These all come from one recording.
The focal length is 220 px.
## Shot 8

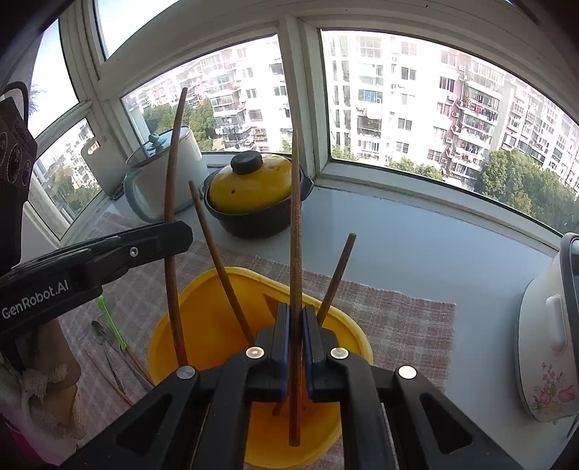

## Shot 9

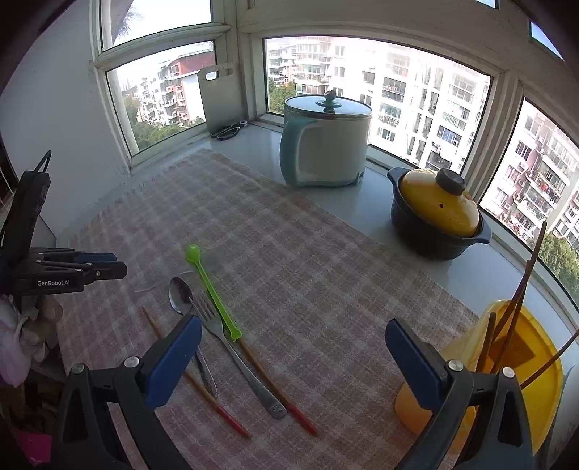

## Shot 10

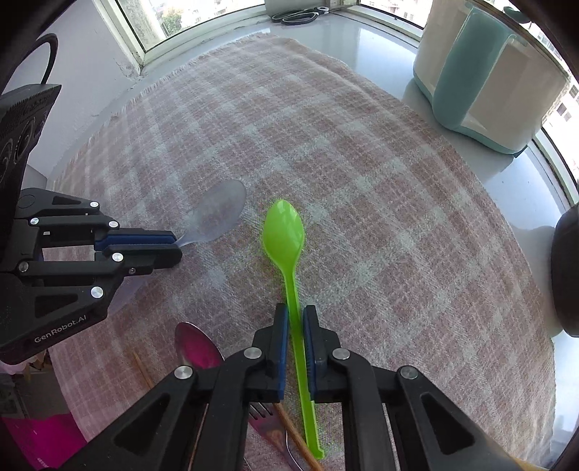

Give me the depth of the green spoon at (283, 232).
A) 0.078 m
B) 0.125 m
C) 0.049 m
B)
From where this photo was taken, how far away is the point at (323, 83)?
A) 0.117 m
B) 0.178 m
B)
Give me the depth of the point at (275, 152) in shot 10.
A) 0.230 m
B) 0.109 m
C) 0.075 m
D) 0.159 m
D)
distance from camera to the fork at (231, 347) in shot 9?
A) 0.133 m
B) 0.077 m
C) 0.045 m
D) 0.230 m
D)
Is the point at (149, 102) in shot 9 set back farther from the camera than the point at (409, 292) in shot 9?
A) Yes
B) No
A)
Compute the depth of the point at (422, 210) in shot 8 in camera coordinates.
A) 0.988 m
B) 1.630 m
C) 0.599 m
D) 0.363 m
D)
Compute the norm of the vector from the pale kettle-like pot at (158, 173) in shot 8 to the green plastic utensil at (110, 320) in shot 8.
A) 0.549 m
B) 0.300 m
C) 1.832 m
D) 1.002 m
B)
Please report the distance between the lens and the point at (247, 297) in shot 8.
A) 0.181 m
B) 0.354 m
A)
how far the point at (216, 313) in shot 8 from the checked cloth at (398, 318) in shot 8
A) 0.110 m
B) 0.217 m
B)
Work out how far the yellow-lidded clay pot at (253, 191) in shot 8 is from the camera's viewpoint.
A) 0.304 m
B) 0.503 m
A)
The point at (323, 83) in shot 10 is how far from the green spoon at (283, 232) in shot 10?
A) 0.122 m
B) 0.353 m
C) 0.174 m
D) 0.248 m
C)
